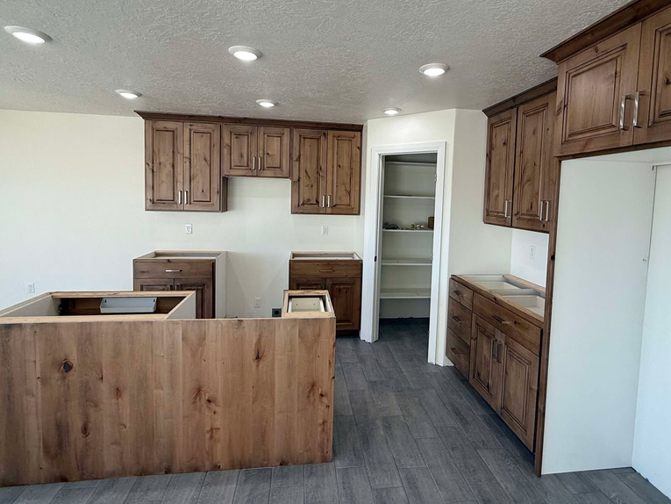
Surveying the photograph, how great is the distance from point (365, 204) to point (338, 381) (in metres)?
1.85

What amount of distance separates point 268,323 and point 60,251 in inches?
137

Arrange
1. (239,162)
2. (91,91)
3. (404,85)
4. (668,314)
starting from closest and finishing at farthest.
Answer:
(668,314) → (404,85) → (91,91) → (239,162)

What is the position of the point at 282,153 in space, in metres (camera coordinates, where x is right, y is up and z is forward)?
(-0.57, 1.13, 4.01)

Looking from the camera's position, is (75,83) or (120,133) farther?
(120,133)

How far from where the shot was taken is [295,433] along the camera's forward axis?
89.5 inches

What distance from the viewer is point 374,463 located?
2293mm

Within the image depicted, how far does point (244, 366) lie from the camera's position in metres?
2.18

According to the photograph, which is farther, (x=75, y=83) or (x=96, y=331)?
(x=75, y=83)

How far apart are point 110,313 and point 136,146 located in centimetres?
246

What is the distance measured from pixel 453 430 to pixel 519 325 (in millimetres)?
878

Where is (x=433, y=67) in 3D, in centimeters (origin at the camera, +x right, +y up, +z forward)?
(61, 115, 211)

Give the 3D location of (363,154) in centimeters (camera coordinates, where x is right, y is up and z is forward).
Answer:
(34, 115, 407)

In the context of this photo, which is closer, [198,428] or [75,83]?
[198,428]

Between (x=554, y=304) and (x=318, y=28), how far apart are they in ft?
6.35

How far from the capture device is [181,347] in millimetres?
2124

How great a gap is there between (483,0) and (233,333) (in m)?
2.04

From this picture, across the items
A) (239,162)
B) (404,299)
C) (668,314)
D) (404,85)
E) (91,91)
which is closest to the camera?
(668,314)

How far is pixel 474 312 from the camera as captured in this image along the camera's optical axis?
9.61ft

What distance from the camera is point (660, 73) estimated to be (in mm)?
1294

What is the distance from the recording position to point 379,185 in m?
3.74

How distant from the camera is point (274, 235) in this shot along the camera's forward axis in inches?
176

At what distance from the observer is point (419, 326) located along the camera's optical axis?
459 cm
